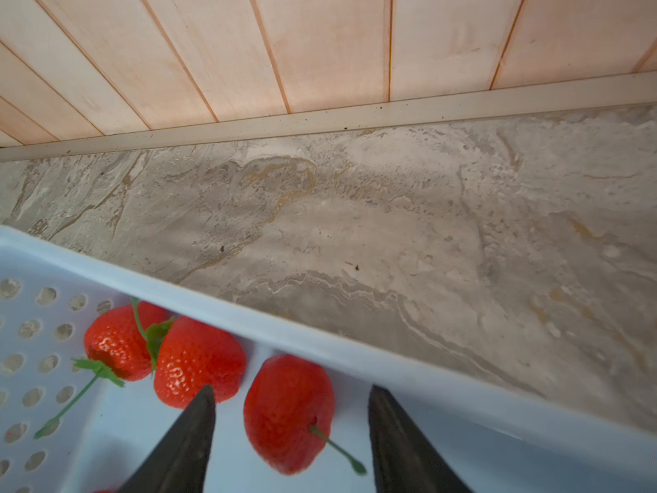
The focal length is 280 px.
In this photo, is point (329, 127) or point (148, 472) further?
point (329, 127)

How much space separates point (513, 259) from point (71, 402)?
230mm

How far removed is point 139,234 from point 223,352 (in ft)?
0.432

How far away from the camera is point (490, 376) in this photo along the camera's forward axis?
12.7 centimetres

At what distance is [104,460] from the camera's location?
13.5cm

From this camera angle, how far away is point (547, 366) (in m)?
0.125

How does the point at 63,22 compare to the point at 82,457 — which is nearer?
the point at 82,457

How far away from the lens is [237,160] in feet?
0.654

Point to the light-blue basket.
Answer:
(343, 355)

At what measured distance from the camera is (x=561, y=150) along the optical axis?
15.7 centimetres

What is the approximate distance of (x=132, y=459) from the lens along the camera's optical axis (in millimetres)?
134

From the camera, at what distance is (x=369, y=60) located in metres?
0.189

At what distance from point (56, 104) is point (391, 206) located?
0.326 meters

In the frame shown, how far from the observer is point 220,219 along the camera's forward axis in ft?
0.605

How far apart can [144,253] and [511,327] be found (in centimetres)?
22.4

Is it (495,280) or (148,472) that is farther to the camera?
(495,280)

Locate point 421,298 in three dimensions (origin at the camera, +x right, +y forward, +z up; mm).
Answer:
(45, 143, -24)

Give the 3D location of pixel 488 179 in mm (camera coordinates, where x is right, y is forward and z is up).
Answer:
(84, 159, 33)
